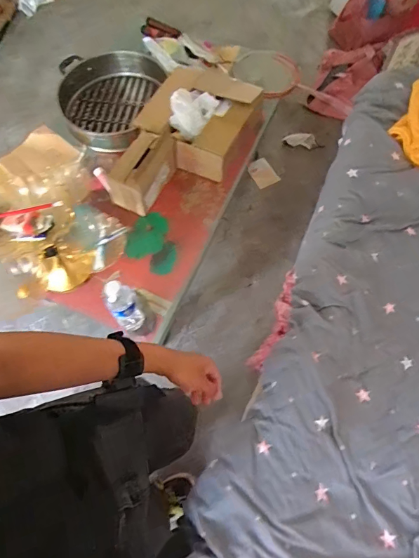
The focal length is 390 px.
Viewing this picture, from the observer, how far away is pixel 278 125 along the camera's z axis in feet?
6.033

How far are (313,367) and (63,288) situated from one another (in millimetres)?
647

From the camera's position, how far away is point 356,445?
2.765 feet

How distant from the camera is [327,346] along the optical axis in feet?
2.940

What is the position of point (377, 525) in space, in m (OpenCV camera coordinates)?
(0.338, 0.492, 0.828)

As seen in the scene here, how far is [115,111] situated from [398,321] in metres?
1.080

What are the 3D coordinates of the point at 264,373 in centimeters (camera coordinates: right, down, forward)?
(13.2, 22.2, 95.7)

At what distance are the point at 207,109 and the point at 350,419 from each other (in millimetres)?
876

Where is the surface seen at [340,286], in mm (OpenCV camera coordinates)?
(315, 16, 958)

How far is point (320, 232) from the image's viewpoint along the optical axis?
3.469 feet

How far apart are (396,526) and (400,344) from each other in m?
0.368

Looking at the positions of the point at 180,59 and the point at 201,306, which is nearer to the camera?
the point at 180,59

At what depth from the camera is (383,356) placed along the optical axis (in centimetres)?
92.3

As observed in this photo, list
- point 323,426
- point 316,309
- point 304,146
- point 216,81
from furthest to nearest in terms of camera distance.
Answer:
point 304,146 → point 216,81 → point 316,309 → point 323,426

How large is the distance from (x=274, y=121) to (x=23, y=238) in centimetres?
137.6

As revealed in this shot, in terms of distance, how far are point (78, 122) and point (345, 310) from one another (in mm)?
983

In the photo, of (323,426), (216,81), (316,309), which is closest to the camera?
(323,426)

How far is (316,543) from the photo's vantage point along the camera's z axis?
2.643 ft

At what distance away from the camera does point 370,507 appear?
2.749 ft

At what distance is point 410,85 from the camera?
119.4 centimetres

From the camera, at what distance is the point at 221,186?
137.2 cm

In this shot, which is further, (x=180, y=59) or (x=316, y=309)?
(x=180, y=59)
